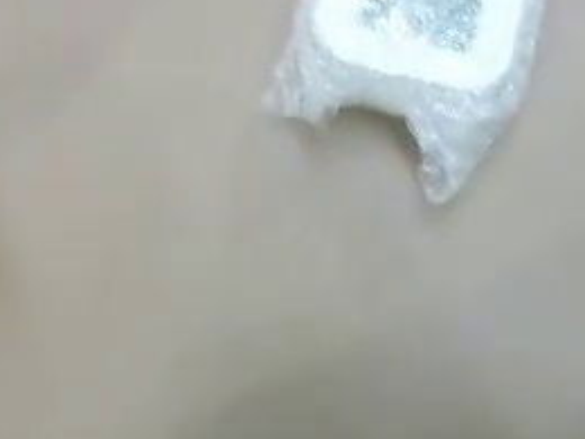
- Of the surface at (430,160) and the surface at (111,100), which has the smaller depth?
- The surface at (430,160).
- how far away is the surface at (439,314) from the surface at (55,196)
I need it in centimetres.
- Roughly 16.3 centimeters.
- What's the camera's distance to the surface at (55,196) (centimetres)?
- Roughly 32.7 centimeters.
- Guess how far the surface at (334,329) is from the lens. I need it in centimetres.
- Roughly 31.4 centimeters.
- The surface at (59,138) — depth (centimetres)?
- Roughly 32.8 centimeters.
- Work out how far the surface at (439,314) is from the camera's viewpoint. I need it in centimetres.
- Roughly 31.1 centimeters.
